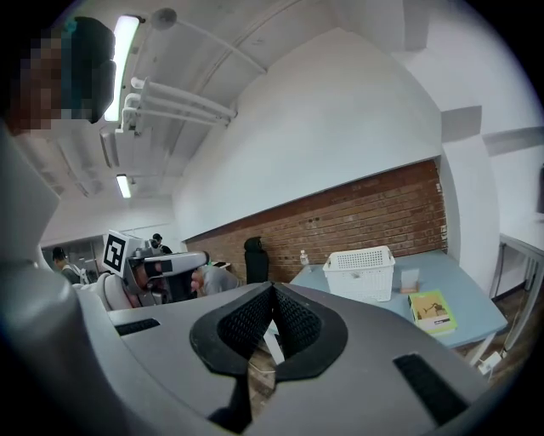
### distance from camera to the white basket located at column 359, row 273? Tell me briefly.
The white basket located at column 359, row 273 is at a depth of 0.520 metres.

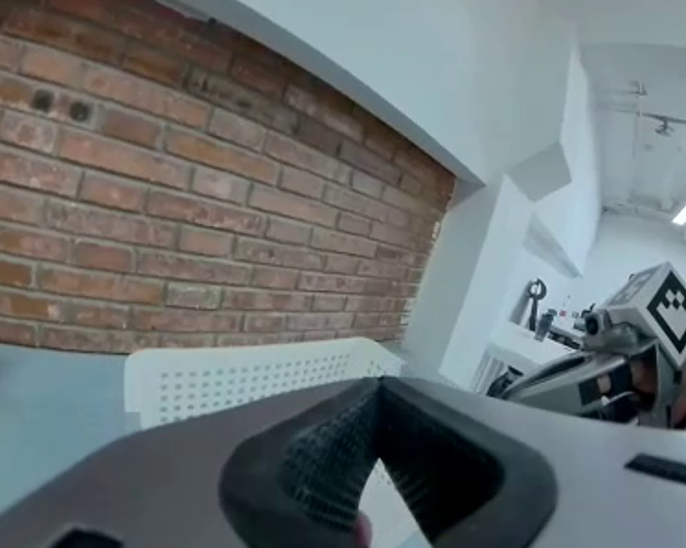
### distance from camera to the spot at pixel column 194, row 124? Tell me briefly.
The spot at pixel column 194, row 124 is at a depth of 0.446 metres.

